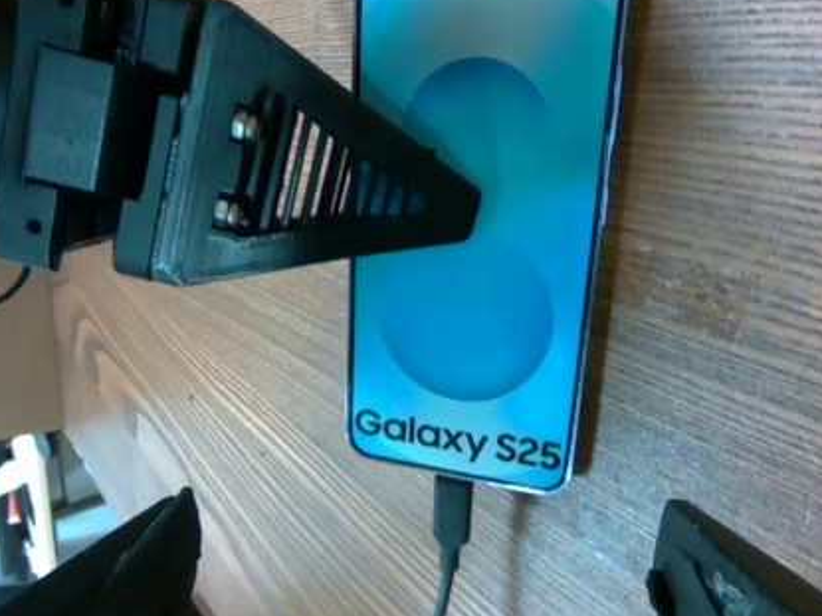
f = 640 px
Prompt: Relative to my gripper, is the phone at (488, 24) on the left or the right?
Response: Pretty sure it's right.

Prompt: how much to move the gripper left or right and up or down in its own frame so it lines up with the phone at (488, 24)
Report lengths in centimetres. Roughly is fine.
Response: Go 1 centimetre to the right and 7 centimetres up.

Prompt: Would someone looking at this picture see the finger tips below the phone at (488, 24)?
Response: Yes.

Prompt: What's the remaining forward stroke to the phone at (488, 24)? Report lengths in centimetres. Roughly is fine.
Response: About 10 centimetres, forward only.

